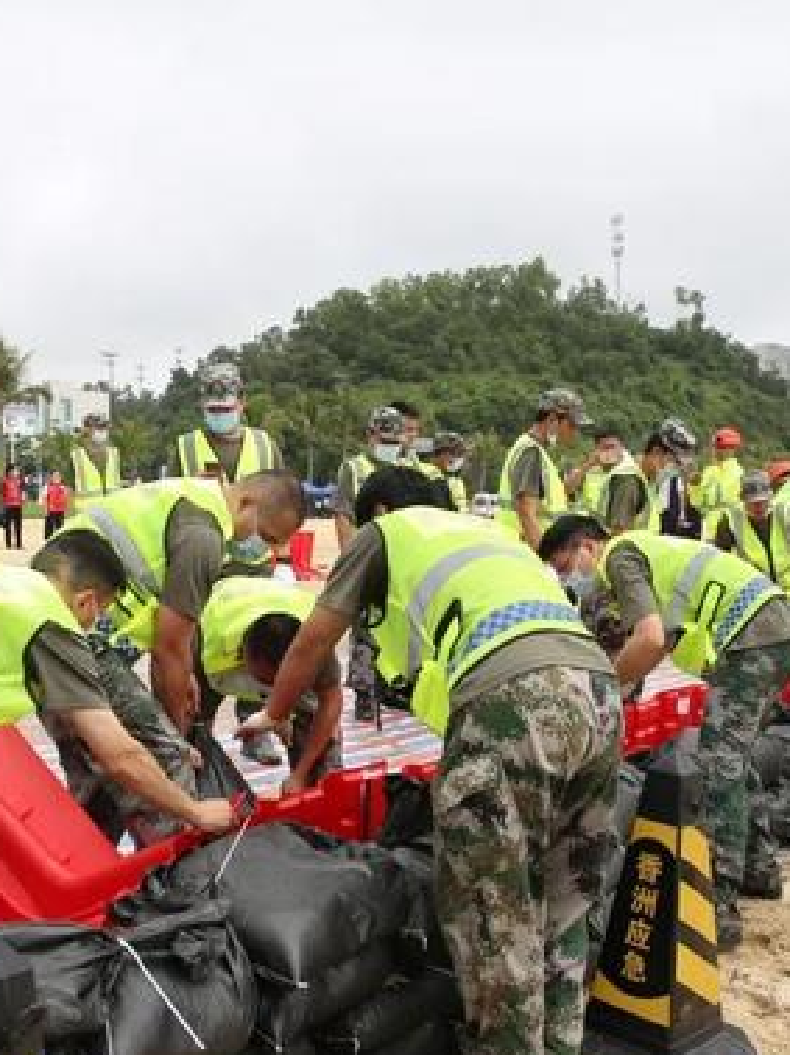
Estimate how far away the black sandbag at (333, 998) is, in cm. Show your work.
Edges: (258, 999), (395, 969)
Real span ≈ 27.1 cm
Span in pixels = √((395 - 258)² + (999 - 969)²) = 140 px
Focal length ≈ 1110 px
Depth = focal length · real span / span in pixels = 1110 · 27.1 / 140 = 214.9 cm
